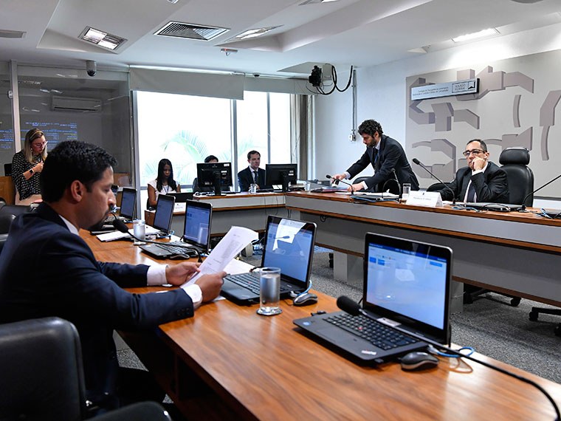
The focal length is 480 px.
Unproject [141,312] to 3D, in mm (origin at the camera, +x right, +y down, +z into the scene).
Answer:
(-438, 322, 1531)

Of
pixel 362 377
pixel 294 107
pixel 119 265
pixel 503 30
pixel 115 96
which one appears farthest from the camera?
pixel 294 107

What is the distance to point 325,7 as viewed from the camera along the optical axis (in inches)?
203

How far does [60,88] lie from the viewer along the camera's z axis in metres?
7.21

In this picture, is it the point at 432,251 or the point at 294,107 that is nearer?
the point at 432,251

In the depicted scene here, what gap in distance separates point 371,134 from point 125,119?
13.9 ft

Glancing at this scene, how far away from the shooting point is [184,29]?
5454 millimetres

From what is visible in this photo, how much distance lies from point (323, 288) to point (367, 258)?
3.14m

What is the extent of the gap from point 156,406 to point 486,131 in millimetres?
5557

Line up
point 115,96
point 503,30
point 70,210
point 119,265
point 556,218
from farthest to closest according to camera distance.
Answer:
1. point 115,96
2. point 503,30
3. point 556,218
4. point 119,265
5. point 70,210

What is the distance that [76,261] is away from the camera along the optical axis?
1.44m

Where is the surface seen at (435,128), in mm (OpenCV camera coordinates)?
(2084, -1103, 6406)

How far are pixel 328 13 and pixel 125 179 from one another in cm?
405

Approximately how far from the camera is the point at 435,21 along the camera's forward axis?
4903 mm

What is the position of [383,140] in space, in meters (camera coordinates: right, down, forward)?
(1.11, -0.75, 5.18)

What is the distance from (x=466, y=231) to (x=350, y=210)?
132cm

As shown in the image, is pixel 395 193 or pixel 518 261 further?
pixel 395 193

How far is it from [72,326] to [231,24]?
15.2 feet

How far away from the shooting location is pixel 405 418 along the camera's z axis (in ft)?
3.27

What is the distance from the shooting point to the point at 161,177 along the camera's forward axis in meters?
6.02

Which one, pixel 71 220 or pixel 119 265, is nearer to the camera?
pixel 71 220

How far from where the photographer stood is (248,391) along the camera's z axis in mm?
1146

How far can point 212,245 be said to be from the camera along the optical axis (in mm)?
6297
